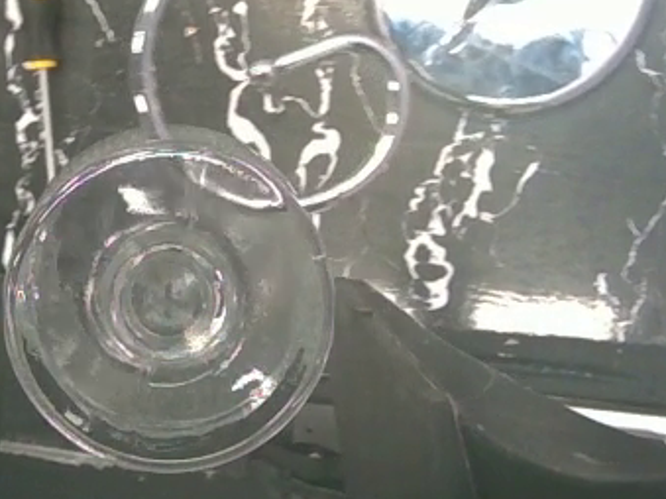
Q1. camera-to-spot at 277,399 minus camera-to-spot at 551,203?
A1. around -34.2 cm

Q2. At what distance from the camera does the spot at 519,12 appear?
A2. around 45.9 cm

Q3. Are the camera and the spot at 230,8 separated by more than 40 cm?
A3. yes

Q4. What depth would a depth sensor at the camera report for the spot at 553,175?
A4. around 48.3 cm

